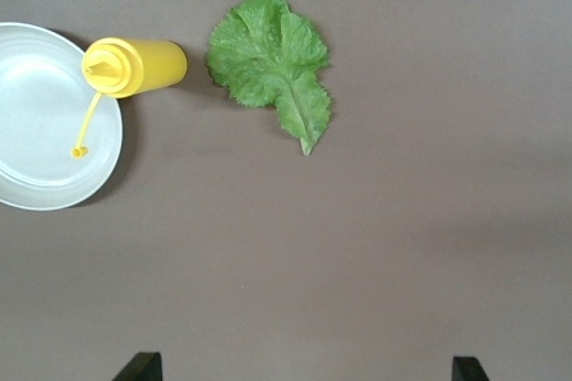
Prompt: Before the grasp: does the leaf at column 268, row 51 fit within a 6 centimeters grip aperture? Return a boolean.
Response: False

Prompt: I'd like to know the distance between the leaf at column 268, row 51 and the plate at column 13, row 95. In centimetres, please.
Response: 28.2 centimeters

